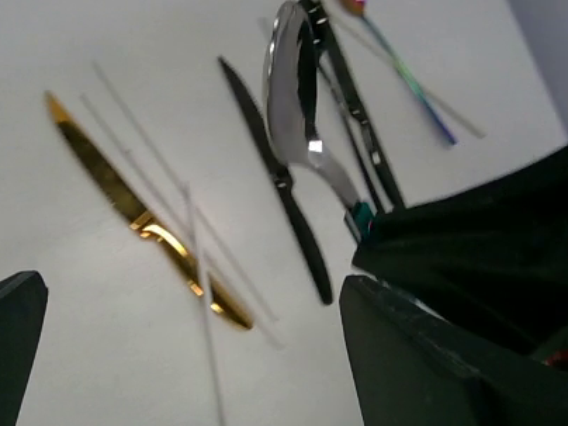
In the camera image, which way does the gripper travel when it goes straight from the black knife near x=276, y=179 over to the gold knife near x=139, y=221: left or right?
left

To bring the gold knife near x=139, y=221 toward the black knife near x=276, y=179, should the gripper drag it leftward in the image?
no

